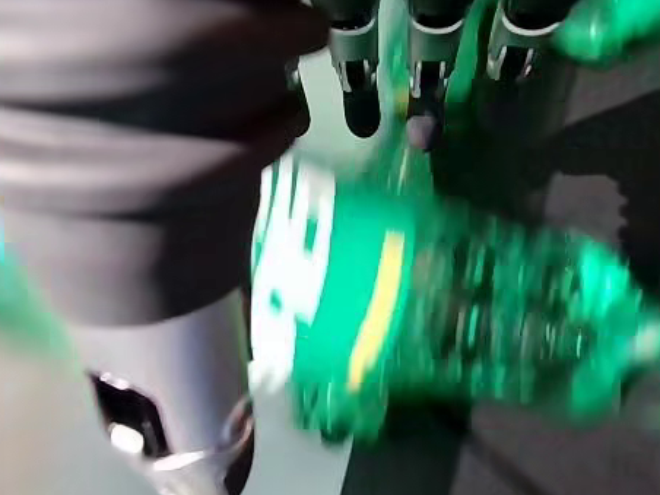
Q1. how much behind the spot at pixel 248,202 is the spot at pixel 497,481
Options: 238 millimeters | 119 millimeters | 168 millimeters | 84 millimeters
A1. 168 millimeters

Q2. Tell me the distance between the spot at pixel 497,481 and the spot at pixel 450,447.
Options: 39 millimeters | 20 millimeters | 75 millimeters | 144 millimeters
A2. 39 millimeters

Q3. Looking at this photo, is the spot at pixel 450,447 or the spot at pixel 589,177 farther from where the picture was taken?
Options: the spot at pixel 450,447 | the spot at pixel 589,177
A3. the spot at pixel 450,447

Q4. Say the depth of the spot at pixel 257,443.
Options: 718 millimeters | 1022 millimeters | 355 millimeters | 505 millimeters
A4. 355 millimeters

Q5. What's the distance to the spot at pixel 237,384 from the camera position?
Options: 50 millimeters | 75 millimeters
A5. 75 millimeters

